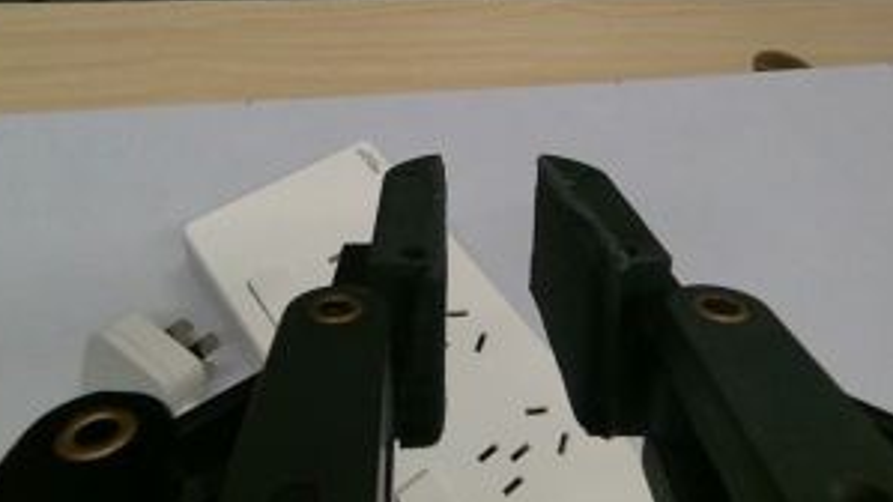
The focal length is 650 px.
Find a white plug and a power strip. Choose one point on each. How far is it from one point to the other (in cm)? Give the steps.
White plug: pixel (138, 357), depth ≈ 19.8 cm
Power strip: pixel (527, 491), depth ≈ 20.8 cm
Difference in the image plane ≈ 12.8 cm
Depth difference = 20.8 - 19.8 = 1.0 cm
Straight-line distance = √(difference in the image plane² + depth difference²) = √(12.8² + 1.0²) = 12.8 cm
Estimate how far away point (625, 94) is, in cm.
35.8
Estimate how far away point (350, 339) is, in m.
0.07
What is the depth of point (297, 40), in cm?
36.6
